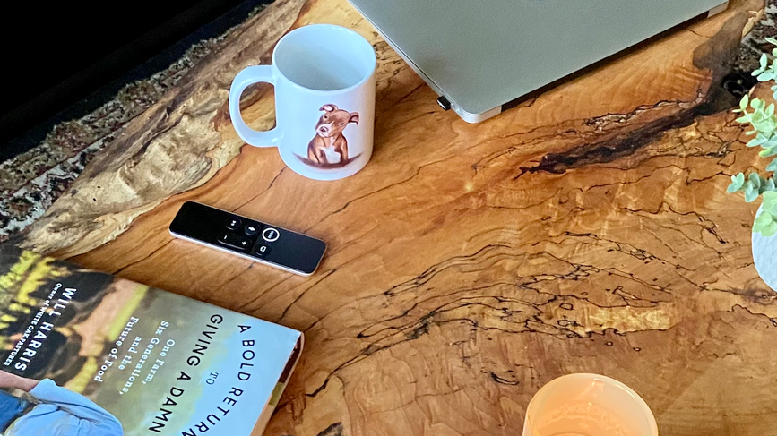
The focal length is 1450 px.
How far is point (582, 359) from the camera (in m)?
1.06
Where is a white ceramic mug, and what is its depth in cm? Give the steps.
Pixel: (317, 102)
Endpoints: (315, 25), (318, 179)
Apparent size = √((318 − 315)² + (179 − 25)²) = 154 px
True size ≈ 12.1 cm
Distance = focal length × true size ÷ apparent size = 1450 × 12.1 ÷ 154 = 113.9 cm
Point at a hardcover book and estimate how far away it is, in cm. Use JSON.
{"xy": [102, 380], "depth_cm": 101.4}
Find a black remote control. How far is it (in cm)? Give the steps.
Pixel: (247, 237)
Endpoints: (175, 217), (320, 259)
Apparent size = √((320 − 175)² + (259 − 217)²) = 151 px
True size ≈ 11.6 cm
Distance = focal length × true size ÷ apparent size = 1450 × 11.6 ÷ 151 = 111.4 cm
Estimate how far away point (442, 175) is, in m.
1.16
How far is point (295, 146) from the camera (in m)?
1.13
